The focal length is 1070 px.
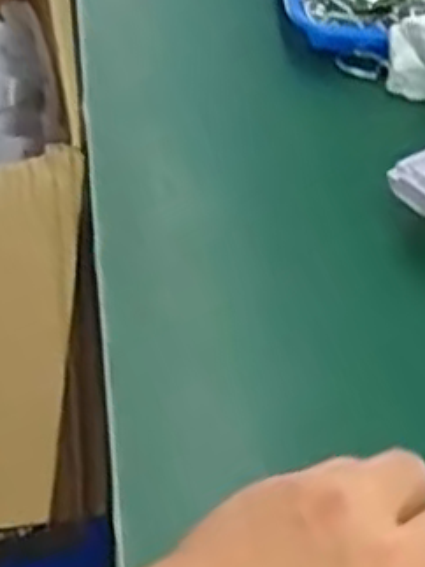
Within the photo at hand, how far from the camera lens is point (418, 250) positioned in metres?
0.674

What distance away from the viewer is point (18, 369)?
72.6cm

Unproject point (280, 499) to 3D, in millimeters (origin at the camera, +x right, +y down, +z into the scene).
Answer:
(24, 75, 376)

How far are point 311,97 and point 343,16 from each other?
0.096 metres

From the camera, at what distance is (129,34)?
731 mm

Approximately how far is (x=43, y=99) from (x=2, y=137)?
50mm

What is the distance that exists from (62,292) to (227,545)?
35.0 cm

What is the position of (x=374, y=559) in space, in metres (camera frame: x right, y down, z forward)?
(0.052, 0.088, 0.348)

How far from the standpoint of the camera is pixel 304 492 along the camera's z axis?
0.375m

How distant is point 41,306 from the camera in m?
0.699

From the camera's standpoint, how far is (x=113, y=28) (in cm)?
74.6

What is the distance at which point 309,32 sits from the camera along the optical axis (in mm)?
764

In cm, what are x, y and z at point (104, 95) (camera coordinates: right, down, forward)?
(-7.0, -12.2, 69.3)

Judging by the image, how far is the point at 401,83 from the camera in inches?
28.61

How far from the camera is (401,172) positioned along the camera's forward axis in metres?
0.601
